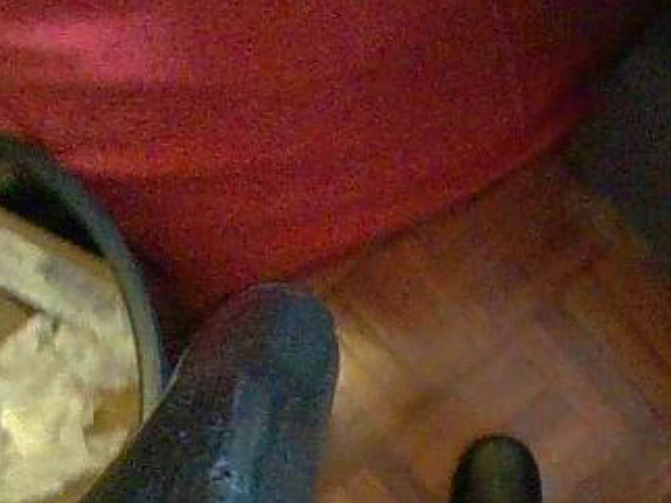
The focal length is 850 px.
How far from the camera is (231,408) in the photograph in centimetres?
7.2

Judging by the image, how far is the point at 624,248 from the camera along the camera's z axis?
644 mm

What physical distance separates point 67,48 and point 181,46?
0.039m

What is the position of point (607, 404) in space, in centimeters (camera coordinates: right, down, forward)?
(21.1, 11.9, 62.6)

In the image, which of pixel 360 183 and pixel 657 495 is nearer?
pixel 360 183

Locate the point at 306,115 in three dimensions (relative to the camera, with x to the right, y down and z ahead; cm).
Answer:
(-1.2, -6.2, 39.3)

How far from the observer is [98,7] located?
11.11 inches

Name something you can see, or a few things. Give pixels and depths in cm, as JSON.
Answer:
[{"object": "wooden floor", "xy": [416, 294], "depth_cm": 65.9}]

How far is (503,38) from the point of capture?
40.2 cm

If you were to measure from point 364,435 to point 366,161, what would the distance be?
0.871ft

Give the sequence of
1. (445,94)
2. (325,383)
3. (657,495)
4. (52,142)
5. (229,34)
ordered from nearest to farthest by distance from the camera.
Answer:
(325,383)
(229,34)
(52,142)
(445,94)
(657,495)

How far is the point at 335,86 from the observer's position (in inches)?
14.93

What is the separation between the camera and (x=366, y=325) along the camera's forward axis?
66.0cm

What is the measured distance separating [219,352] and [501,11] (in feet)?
1.088

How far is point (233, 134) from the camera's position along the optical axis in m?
0.384

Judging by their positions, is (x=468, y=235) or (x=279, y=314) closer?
(x=279, y=314)

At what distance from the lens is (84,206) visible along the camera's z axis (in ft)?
1.286

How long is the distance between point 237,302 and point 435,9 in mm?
287
